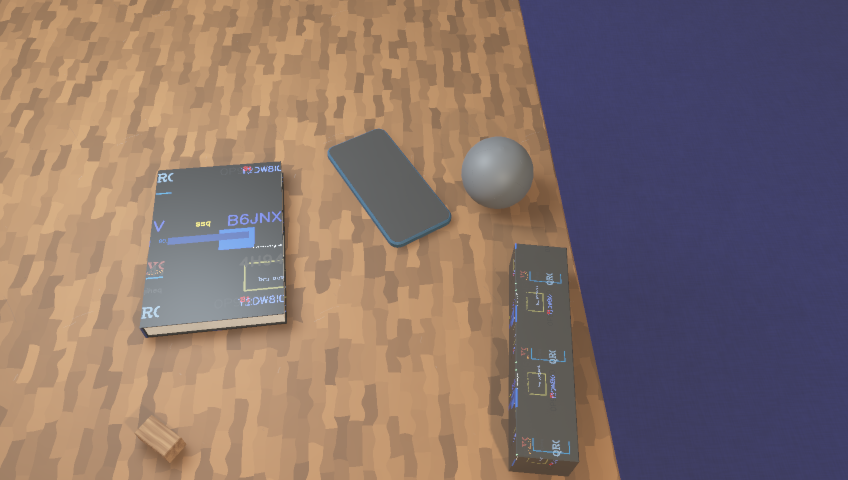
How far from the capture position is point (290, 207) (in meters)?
0.659

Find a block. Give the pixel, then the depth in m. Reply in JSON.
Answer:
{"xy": [160, 438], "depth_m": 0.506}

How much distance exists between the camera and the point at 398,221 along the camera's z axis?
2.115ft

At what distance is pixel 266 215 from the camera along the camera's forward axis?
0.630 m

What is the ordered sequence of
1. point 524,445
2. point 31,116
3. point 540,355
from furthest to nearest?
1. point 31,116
2. point 540,355
3. point 524,445

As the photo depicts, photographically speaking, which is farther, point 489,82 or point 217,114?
point 489,82

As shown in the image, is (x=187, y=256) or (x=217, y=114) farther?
(x=217, y=114)

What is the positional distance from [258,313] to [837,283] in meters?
1.427

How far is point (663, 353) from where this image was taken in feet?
4.554

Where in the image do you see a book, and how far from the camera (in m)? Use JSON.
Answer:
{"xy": [216, 250], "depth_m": 0.605}

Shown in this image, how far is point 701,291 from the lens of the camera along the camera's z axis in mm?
1480

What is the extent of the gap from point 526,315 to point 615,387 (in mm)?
871

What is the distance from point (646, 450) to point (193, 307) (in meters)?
0.995

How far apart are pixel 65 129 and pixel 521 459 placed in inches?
22.54

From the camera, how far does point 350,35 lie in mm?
814

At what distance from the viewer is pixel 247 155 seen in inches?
27.41

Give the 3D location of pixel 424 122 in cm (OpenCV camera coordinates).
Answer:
(0.1, -12.9, 73.4)

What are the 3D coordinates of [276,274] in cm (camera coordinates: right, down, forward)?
(-13.1, 3.1, 59.3)

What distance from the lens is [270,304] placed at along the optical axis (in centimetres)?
57.5
